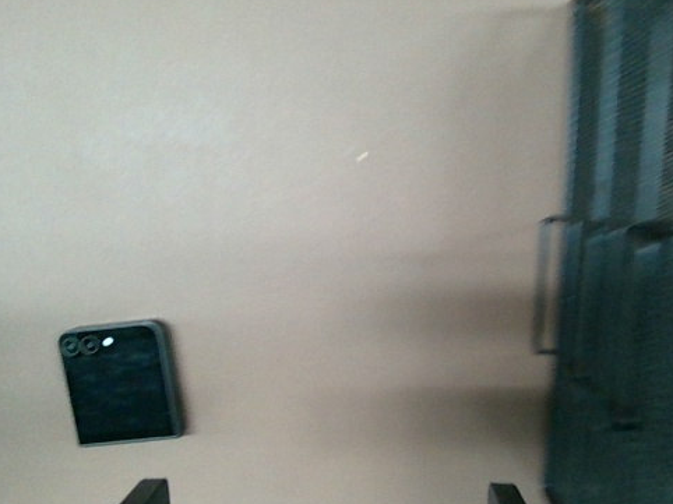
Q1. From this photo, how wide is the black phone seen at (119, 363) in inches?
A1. 3.0 inches.

